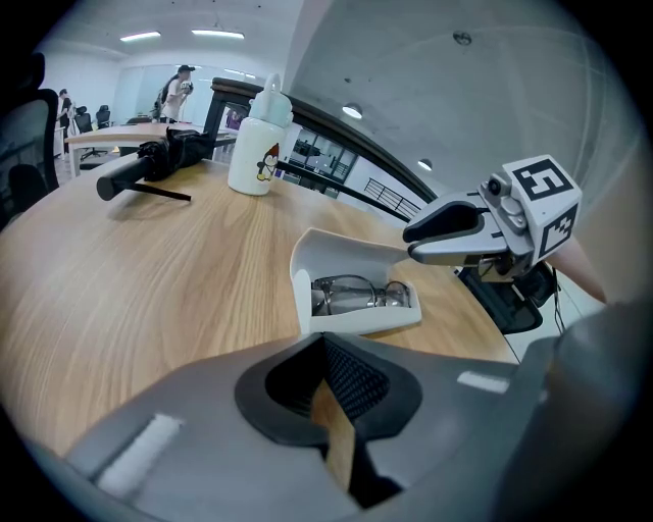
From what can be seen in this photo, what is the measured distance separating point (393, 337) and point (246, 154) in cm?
33.7

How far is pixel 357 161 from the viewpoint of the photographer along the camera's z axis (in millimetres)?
5106

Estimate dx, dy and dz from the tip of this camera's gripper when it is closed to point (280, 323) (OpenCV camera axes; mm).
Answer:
(-40, -1, 4)

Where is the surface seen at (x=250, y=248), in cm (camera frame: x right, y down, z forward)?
(-7.8, -1.0, 16.3)

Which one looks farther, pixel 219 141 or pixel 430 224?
pixel 219 141

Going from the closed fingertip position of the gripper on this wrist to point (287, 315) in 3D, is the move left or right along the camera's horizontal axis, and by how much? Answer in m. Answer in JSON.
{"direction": "left", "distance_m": 0.036}

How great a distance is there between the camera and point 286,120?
0.207 meters

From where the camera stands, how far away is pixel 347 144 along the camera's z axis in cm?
53.2

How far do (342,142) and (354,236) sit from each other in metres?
0.458

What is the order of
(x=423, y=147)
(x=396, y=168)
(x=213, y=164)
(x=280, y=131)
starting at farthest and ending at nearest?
(x=423, y=147) → (x=396, y=168) → (x=213, y=164) → (x=280, y=131)

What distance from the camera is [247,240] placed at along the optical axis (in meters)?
0.170

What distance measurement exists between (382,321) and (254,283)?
12.8 centimetres

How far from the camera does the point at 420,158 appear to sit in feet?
13.587

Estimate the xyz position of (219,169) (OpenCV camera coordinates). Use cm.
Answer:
(-24.8, -21.6, 31.0)

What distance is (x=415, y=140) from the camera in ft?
11.786

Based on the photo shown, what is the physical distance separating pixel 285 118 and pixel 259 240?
8.38 inches

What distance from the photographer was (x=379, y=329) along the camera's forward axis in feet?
0.466

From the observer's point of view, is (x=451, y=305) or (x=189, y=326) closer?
(x=189, y=326)

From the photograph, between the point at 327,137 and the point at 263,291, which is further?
the point at 327,137

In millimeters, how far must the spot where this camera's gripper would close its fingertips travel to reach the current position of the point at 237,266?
102

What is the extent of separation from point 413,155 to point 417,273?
19.766 ft

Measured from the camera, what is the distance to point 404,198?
537.0 cm

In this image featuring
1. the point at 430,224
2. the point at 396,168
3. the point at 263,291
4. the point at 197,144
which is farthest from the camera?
the point at 396,168

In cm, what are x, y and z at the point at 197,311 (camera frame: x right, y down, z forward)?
(-8.9, 3.9, 9.0)

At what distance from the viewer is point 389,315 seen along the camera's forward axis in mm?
148

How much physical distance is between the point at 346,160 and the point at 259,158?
6073mm

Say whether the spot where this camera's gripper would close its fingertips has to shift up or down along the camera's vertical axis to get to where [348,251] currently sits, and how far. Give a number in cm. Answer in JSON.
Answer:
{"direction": "up", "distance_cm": 6.0}
